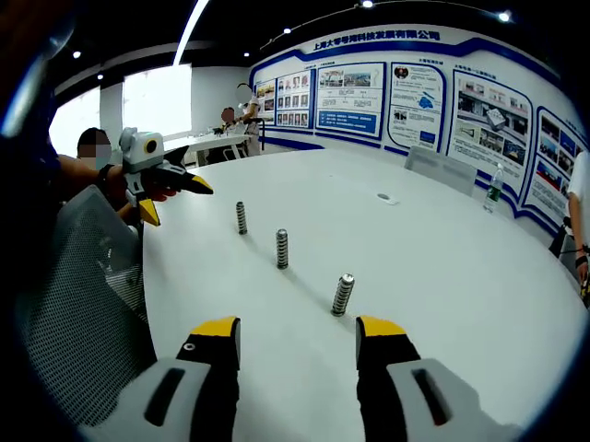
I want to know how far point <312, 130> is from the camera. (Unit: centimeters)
296.4cm
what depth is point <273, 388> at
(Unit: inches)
5.0in
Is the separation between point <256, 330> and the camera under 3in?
no
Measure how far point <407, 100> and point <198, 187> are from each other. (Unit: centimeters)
232.9cm
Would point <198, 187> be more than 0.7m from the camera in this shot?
no
